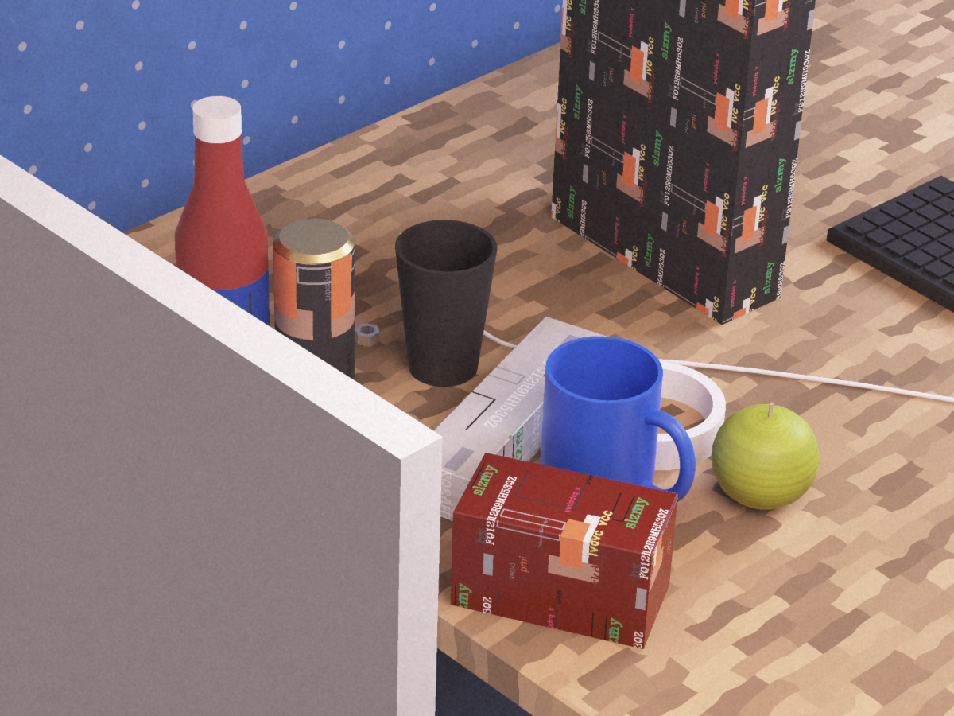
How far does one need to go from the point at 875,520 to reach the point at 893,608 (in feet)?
0.286

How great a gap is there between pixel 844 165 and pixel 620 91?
0.910 ft

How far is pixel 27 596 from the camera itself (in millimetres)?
1130

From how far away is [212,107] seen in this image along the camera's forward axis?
1562 millimetres

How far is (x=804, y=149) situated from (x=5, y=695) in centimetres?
100.9

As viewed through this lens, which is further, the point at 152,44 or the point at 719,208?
the point at 152,44

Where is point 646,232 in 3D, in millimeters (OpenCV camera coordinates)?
(124, -91, 1823)

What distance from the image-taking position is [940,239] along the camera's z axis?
1867 mm

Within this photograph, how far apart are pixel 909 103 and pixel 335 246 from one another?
662mm

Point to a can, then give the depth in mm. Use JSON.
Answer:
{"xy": [316, 289], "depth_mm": 1615}

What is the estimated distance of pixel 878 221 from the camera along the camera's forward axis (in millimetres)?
1886

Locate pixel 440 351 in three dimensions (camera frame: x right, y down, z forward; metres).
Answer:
(-0.025, -0.005, 1.699)

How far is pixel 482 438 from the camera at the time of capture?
63.29 inches

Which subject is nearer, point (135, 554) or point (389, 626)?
point (389, 626)

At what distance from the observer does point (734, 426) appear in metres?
1.593

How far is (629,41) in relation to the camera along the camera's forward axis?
5.785 feet

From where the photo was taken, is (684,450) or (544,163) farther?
(544,163)

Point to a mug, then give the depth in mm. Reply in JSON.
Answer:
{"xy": [609, 425], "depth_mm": 1549}

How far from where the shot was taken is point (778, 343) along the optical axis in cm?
177.7
